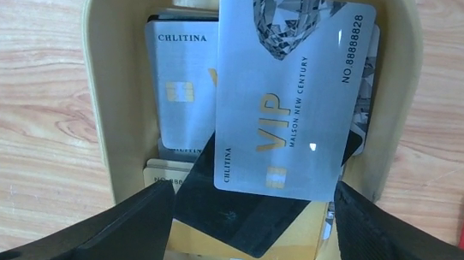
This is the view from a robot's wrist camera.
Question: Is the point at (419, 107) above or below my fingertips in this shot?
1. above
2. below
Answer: 1.

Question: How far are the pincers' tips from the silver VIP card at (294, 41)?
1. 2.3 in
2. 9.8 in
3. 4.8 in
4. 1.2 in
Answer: 1.

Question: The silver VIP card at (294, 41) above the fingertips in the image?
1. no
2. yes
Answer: 2.

